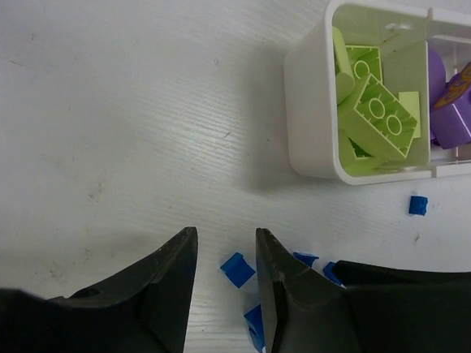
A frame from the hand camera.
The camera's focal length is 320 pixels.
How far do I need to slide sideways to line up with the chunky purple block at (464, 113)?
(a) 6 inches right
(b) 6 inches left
a
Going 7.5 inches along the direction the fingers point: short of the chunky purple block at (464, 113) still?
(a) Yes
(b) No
b
